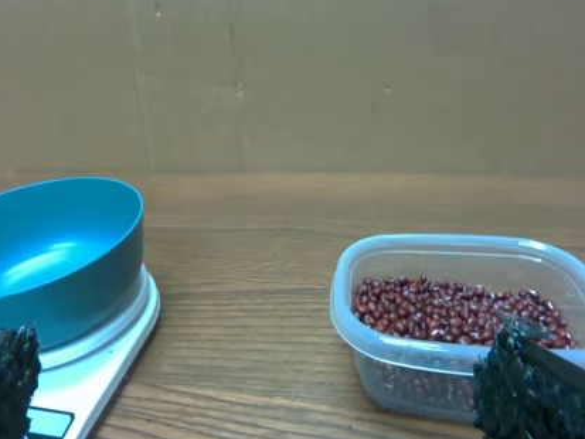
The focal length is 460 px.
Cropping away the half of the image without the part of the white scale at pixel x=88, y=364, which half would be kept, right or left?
left
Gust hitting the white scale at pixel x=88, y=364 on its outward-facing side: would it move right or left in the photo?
right
